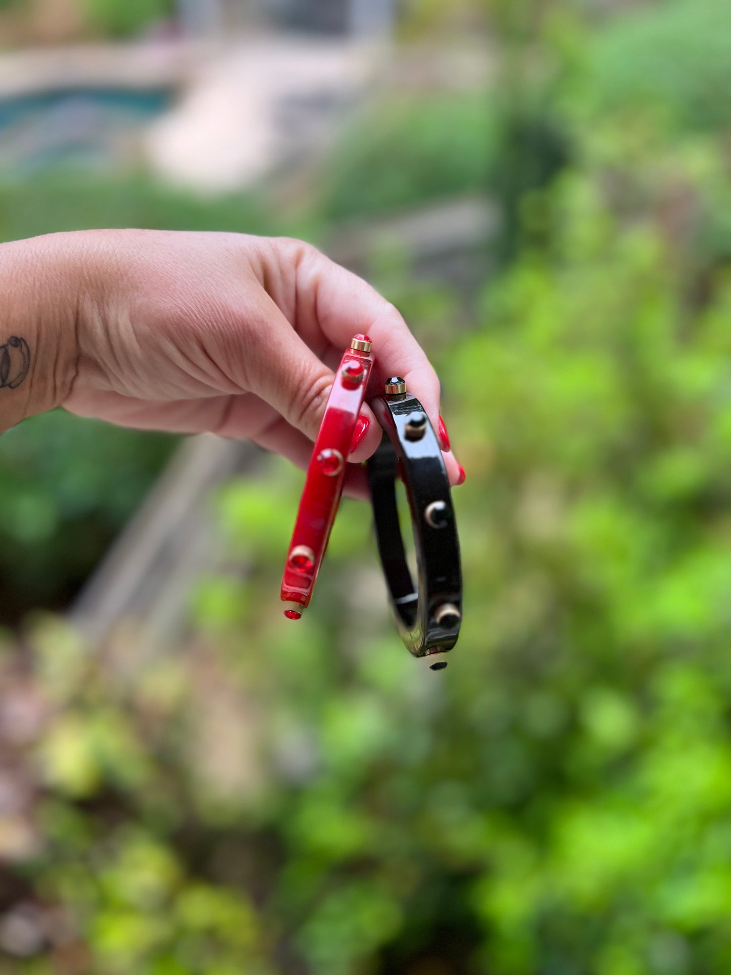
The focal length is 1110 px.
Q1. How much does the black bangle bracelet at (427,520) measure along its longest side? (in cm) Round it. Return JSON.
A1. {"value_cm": 8}

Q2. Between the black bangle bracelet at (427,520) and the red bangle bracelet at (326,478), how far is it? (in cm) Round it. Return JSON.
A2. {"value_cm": 3}

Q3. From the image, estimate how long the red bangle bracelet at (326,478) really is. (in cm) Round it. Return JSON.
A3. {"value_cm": 8}

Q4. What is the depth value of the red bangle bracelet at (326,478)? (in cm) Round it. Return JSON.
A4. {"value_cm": 28}

